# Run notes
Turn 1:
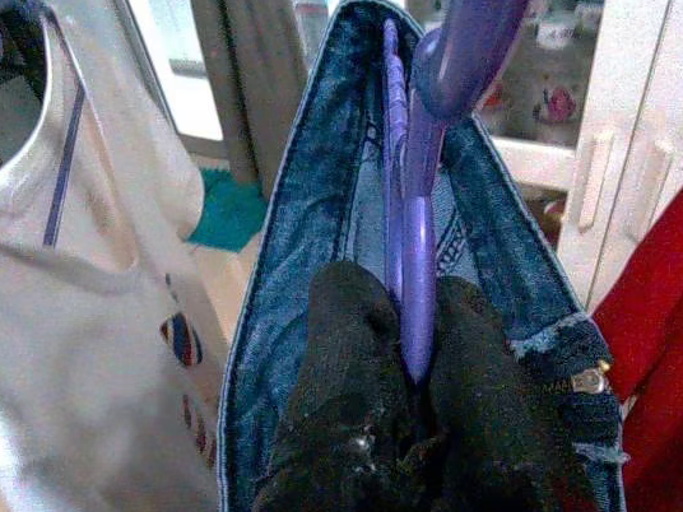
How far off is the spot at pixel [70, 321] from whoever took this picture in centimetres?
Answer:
28.6
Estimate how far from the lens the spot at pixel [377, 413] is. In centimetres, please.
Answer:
6.1
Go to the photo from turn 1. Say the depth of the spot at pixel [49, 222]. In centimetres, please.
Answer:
31.1
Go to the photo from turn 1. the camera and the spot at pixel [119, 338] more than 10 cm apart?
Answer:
Yes
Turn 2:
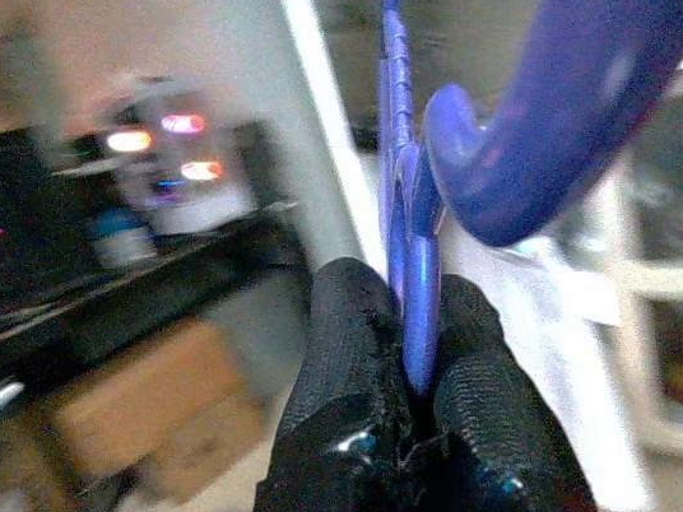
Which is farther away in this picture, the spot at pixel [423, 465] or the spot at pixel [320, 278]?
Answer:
spot at pixel [320, 278]
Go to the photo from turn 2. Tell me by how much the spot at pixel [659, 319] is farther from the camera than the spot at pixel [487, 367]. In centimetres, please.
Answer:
94.7
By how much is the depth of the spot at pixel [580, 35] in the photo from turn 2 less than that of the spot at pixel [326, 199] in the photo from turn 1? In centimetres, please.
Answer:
12.6
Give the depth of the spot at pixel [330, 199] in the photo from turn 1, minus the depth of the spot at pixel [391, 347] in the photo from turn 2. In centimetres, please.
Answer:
11.1
